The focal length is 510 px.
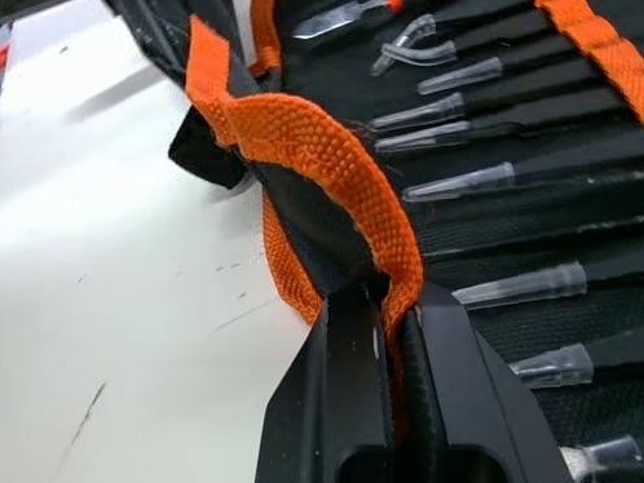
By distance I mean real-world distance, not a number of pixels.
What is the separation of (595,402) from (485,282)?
1.23 inches

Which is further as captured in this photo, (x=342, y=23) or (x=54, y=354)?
(x=342, y=23)

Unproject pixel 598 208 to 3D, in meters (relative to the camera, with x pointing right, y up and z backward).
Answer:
(0.061, 0.007, -0.111)

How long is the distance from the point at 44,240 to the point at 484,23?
0.162 m

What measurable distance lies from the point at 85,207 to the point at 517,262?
141 millimetres

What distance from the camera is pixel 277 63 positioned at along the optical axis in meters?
0.183

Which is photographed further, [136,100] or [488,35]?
[136,100]

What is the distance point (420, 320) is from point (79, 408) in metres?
0.093

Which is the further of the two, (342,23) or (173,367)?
(342,23)

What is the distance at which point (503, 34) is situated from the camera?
15.6 centimetres

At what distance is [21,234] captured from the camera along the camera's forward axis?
0.592ft

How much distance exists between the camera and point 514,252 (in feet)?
0.364

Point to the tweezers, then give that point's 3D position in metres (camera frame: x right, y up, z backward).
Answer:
(503,181), at (0.044, 0.015, -0.124)

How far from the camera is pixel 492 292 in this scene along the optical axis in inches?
4.09

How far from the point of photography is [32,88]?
0.842ft

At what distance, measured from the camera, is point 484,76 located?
0.485 feet

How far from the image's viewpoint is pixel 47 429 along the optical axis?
0.123m

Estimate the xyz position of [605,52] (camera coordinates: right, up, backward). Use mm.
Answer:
(76, 51, -136)
